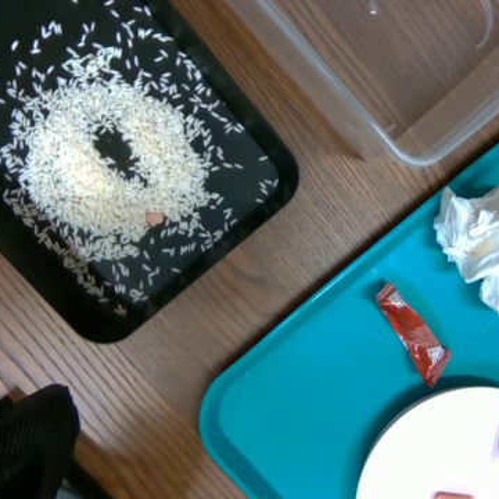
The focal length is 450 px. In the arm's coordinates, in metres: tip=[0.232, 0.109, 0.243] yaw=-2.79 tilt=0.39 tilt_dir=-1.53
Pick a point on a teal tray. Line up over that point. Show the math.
Teal tray: pixel (304, 362)
Spot straight below the gripper: (248, 266)
Error right in the picture ≈ 0.044 m
Error up in the picture ≈ -0.076 m
Picture right, in the arm's axes = (cos(yaw), sin(yaw)) = (cos(-2.79), sin(-2.79)) = (-0.939, -0.344)
Picture up, in the arm's axes = (-sin(yaw), cos(yaw)) = (0.344, -0.939)
Move = error right × picture right + error up × picture up = 0.044 × (-0.939, -0.344) + (-0.076) × (0.344, -0.939) = (-0.067, 0.056) m
Target = tip + move = (0.232, 0.109) + (-0.067, 0.056) = (0.165, 0.165) m
Distance to move = √((-0.067)² + 0.056²) = 0.087 m
Already lined up (within 0.02 m)? 0.087 ≥ 0.02, so no
